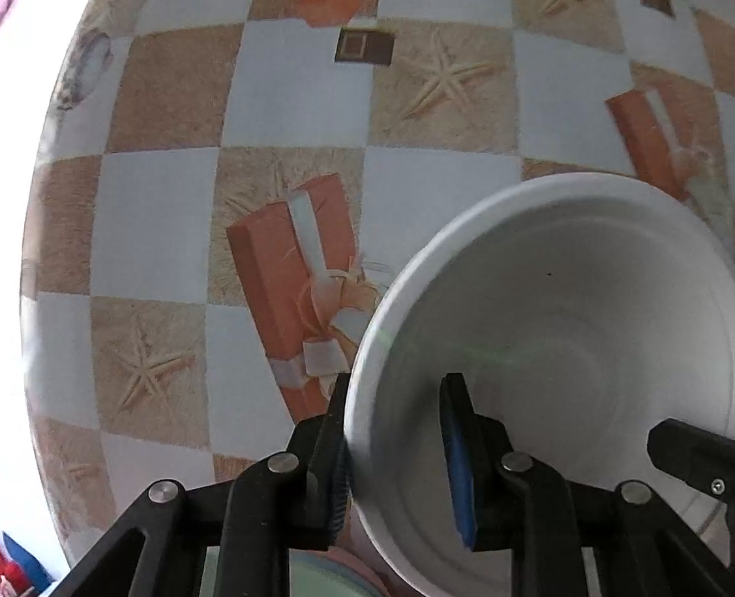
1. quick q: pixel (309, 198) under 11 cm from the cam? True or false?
false
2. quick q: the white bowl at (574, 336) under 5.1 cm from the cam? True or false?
false
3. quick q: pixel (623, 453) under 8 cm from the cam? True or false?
false
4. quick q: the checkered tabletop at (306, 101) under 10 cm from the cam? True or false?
false
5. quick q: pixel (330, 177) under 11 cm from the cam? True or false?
false
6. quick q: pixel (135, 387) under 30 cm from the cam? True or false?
true
